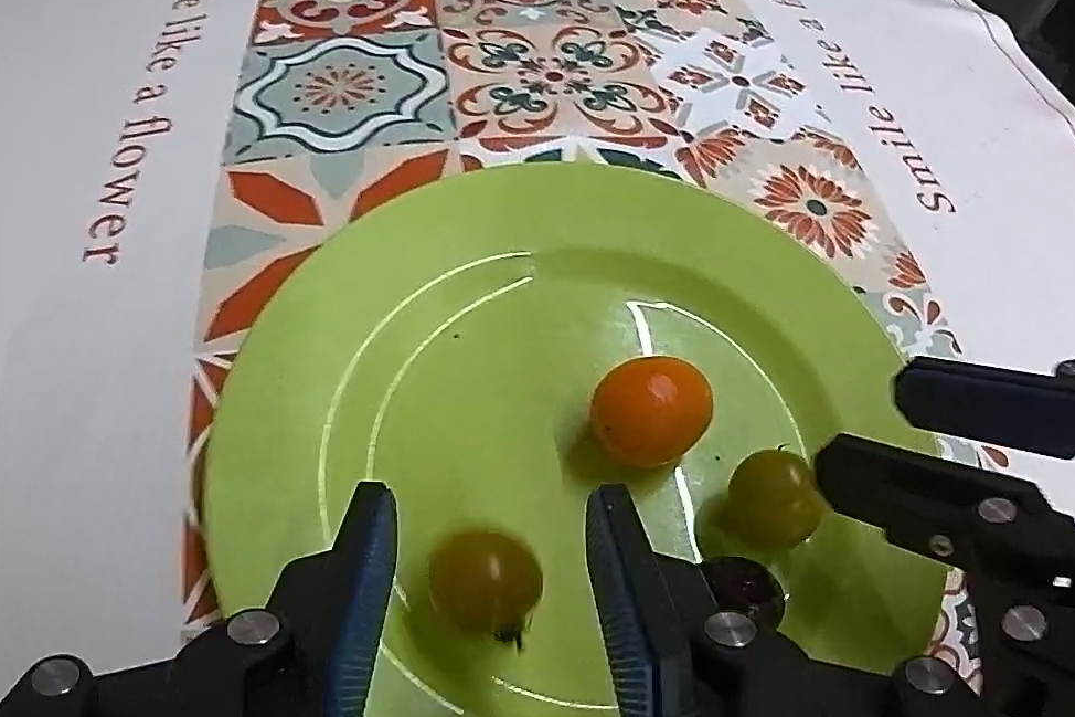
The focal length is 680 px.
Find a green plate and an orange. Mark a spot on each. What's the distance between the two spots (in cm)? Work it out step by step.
Green plate: at (434, 354), depth ~ 21.0 cm
Orange: at (649, 404), depth ~ 17.7 cm
Difference in the image plane ~ 6.1 cm
Depth difference = 21.0 - 17.7 = 3.3 cm
Straight-line distance = sqrt(difference in the image plane**2 + depth difference**2) = sqrt(6.1**2 + 3.3**2) = 6.9 cm
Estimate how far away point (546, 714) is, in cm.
15.3
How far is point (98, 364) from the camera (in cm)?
20.9
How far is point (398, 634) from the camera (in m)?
0.16
